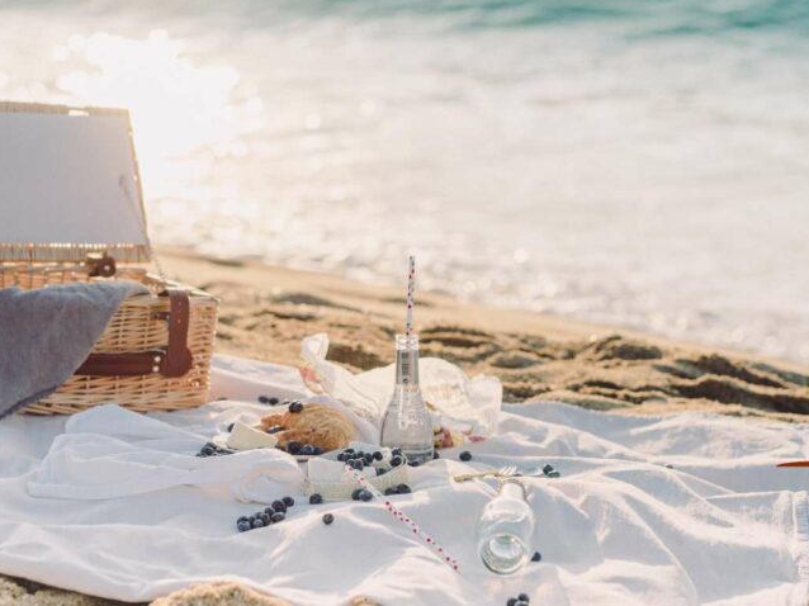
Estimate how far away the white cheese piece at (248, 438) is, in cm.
328.1
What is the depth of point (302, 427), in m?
3.359
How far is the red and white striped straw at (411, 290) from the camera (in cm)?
316.2
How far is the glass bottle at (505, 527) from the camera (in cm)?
273.2
